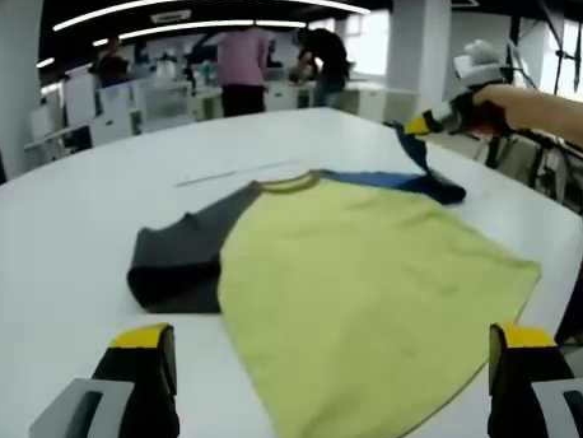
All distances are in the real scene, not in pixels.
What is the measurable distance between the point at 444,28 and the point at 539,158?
3666 millimetres

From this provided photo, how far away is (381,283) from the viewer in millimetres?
272

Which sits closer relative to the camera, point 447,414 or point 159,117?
point 447,414

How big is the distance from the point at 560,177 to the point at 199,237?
2.18 metres

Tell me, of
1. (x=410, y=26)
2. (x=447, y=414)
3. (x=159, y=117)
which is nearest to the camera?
(x=447, y=414)

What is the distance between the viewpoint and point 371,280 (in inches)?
10.89

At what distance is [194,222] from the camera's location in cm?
38.3

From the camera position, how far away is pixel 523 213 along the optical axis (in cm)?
38.5

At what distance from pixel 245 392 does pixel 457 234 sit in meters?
0.34

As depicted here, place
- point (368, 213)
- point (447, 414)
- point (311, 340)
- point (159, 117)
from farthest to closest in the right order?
point (159, 117) → point (368, 213) → point (311, 340) → point (447, 414)

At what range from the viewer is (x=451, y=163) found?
60.6cm

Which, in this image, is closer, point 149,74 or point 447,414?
point 447,414

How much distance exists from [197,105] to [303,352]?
2.33 metres

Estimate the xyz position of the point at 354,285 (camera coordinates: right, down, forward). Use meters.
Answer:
(0.065, 0.070, 0.271)

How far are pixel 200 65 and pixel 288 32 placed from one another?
2.09 m

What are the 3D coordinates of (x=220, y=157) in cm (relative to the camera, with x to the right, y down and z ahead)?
(-17.5, -14.8, 63.4)

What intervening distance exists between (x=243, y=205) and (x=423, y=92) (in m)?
4.33

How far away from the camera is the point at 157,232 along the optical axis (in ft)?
1.16

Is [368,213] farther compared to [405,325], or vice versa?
[368,213]

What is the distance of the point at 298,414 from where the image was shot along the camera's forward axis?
0.16 metres

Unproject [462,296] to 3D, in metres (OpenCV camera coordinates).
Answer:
(0.183, 0.086, 0.242)

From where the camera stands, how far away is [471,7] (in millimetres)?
2910

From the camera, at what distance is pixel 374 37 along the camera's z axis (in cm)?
444.7
